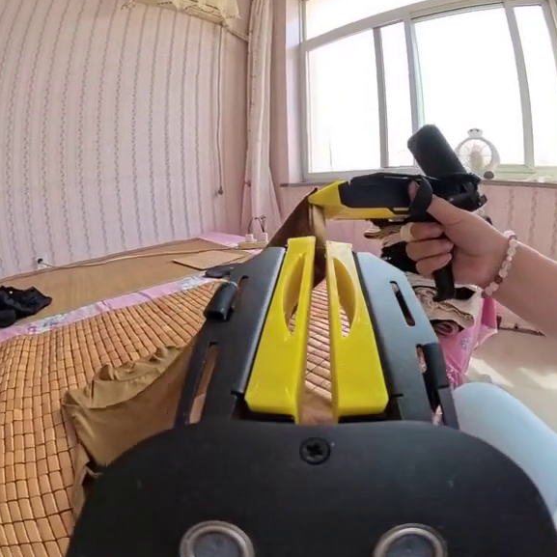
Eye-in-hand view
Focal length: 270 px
**pixel (x=399, y=110) vs pixel (x=122, y=179), which is further away**
Pixel (x=122, y=179).

**Find the depth of pixel (x=100, y=385).**
0.58 meters.

**What is the true 3D distance from pixel (x=318, y=106) to pixel (x=100, y=385)?**
2.59 meters.

**What's the distance from my viewpoint to pixel (x=463, y=48)?**
1.12 meters.

**Pixel (x=300, y=134) from pixel (x=399, y=110), distance?**
1.00 meters.

**Distance of pixel (x=122, y=179) relative to pixel (x=463, y=48)?**
2.75 meters.

